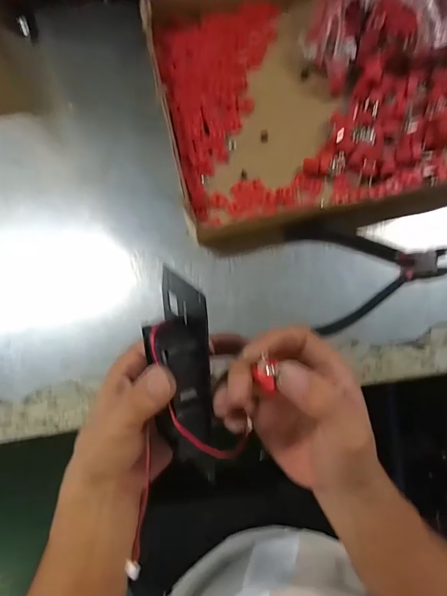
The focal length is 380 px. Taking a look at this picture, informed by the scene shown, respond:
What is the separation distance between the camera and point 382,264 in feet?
1.138

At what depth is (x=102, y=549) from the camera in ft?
0.843

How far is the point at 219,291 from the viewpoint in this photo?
0.352 meters

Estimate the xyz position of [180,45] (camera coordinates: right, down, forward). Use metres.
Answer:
(-0.039, -0.231, 0.412)

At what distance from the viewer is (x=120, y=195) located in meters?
0.434

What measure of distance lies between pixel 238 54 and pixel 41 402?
37.2 cm

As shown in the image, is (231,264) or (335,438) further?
(231,264)

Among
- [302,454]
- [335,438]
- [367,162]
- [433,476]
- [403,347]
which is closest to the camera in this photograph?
[335,438]

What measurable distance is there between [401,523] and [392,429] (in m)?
0.597

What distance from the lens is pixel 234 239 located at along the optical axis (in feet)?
1.167

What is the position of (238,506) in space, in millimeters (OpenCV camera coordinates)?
(22, 299, 494)

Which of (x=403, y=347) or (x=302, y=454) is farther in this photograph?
(x=403, y=347)

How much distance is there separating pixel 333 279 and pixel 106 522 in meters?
0.275

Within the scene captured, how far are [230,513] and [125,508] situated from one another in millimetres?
290

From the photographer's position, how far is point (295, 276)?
13.82 inches

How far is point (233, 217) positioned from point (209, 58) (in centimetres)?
15.9

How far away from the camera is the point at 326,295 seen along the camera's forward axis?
34.5 centimetres

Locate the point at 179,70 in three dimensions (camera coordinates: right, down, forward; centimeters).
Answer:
(-4.0, -20.5, 40.3)

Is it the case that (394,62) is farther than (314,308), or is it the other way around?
(394,62)

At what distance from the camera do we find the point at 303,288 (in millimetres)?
348

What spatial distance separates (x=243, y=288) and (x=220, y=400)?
0.159 m

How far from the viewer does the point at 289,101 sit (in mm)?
401

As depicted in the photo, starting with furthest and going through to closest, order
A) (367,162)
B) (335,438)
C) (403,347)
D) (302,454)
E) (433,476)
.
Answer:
(433,476), (367,162), (403,347), (302,454), (335,438)
